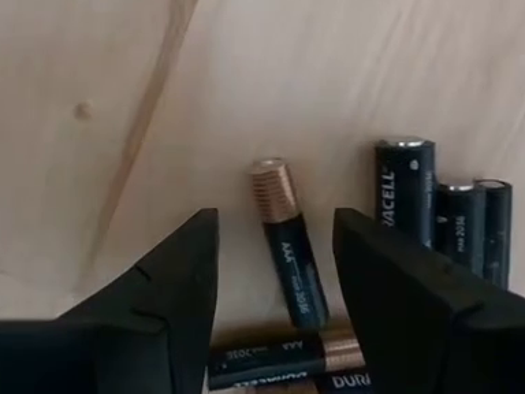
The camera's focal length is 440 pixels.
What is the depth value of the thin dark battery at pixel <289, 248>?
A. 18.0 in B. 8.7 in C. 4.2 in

C

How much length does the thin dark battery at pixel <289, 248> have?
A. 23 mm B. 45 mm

B

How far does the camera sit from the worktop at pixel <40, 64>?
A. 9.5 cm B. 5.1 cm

A

